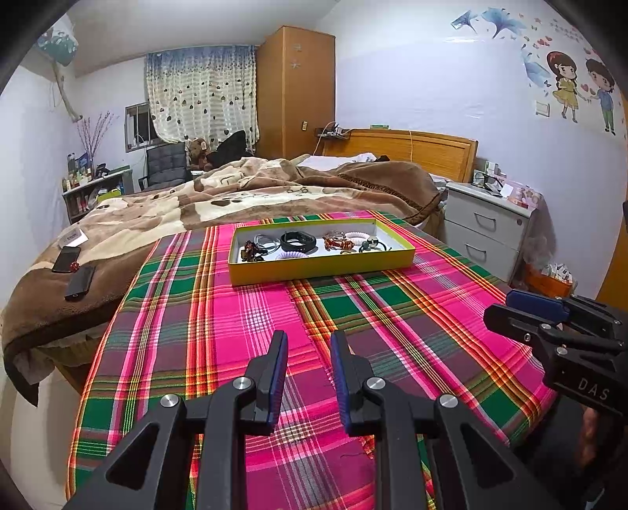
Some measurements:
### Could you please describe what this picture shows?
A black gripper faces a table with a bright plaid cloth and a shallow yellow box of bracelet-like items, in a bedroom with a bed behind it.

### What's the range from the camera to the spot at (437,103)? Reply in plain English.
Roughly 1119mm from the viewpoint.

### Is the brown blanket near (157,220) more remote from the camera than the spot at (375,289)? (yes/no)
Yes.

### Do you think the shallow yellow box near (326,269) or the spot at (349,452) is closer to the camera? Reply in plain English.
The spot at (349,452), by the look of it.

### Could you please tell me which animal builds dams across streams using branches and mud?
Beavers build dams across streams.

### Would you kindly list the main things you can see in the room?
I can see a bed, a blanket, a plaid cloth, a yellow box, a curtain, a brown cupboard, a grey bedside cabinet and a black gripper.

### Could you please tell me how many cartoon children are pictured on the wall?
There are two cartoon children on the wall.

